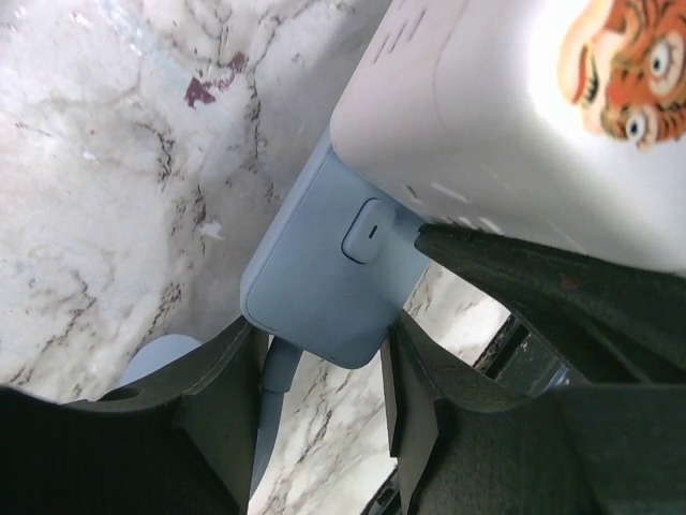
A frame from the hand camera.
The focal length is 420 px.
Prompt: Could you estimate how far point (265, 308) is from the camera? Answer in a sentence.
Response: In camera coordinates, point (265, 308) has a depth of 11.4 cm.

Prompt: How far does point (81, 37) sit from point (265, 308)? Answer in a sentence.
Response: The estimated distance from point (81, 37) to point (265, 308) is 9.3 cm.

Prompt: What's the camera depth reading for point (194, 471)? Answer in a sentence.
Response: The depth of point (194, 471) is 7.7 cm.

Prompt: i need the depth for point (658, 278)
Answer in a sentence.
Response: Point (658, 278) appears at a camera distance of 7.0 cm.

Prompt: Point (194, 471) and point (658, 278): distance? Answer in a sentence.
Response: Measured point to point, point (194, 471) and point (658, 278) are 8.8 cm apart.

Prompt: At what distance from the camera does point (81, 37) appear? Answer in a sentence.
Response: The depth of point (81, 37) is 11.8 cm.

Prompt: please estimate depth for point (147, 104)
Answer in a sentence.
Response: Looking through the camera, point (147, 104) is about 13.0 cm away.

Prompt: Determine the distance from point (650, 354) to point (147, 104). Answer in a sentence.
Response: As the crow flies, point (650, 354) to point (147, 104) is 14.7 cm.

